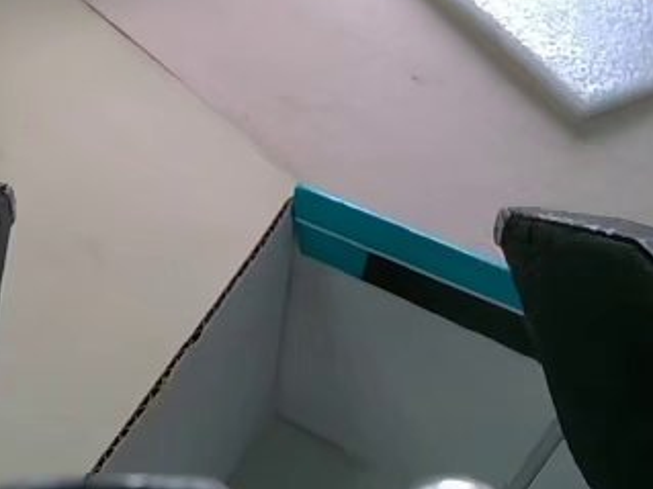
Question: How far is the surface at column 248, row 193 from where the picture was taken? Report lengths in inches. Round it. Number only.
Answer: 12

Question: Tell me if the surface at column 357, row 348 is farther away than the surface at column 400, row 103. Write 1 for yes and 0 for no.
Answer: 0

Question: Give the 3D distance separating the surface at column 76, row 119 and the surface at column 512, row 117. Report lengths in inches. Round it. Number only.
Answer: 7

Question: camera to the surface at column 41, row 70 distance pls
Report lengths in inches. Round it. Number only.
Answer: 13

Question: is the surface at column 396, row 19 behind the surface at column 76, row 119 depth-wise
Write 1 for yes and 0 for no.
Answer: 1

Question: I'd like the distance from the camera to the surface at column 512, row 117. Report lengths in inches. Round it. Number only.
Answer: 13

